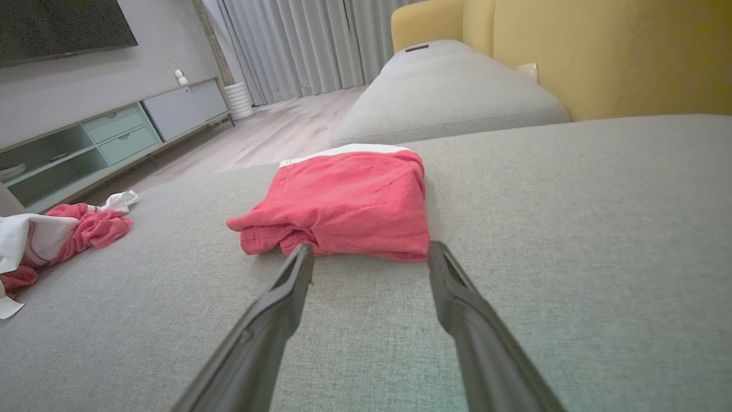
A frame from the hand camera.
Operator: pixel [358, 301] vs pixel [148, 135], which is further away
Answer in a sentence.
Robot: Looking at pixel [358, 301] and pixel [148, 135], the one further back is pixel [148, 135].
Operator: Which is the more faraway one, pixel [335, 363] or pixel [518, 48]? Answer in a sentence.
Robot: Of pixel [335, 363] and pixel [518, 48], the more remote from the camera is pixel [518, 48].
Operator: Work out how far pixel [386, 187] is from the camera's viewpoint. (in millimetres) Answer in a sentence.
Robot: Pixel [386, 187] is at a depth of 217 mm.
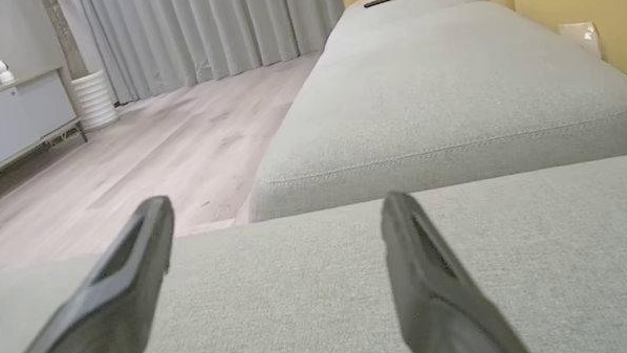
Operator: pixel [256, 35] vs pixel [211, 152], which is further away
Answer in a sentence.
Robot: Looking at pixel [256, 35] and pixel [211, 152], the one further back is pixel [256, 35].
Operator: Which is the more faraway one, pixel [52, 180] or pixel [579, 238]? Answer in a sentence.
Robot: Of pixel [52, 180] and pixel [579, 238], the more remote from the camera is pixel [52, 180].
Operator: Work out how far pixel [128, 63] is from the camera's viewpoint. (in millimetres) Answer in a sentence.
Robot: Pixel [128, 63] is at a depth of 4218 mm.
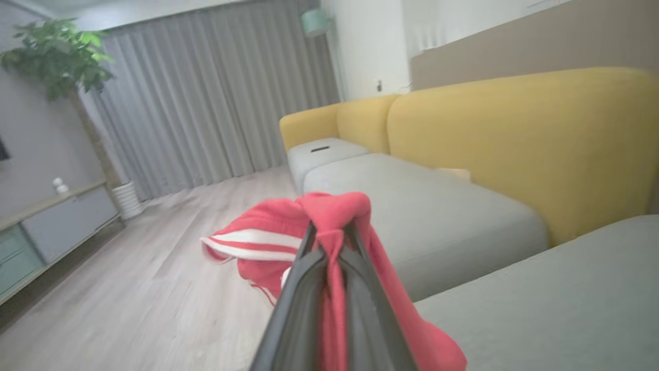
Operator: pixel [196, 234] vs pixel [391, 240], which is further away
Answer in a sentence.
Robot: Looking at pixel [196, 234] and pixel [391, 240], the one further back is pixel [196, 234].
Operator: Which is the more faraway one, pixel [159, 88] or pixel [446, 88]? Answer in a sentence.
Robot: Of pixel [159, 88] and pixel [446, 88], the more remote from the camera is pixel [159, 88].
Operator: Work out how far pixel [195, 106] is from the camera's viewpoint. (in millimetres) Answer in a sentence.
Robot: Pixel [195, 106] is at a depth of 3317 mm.
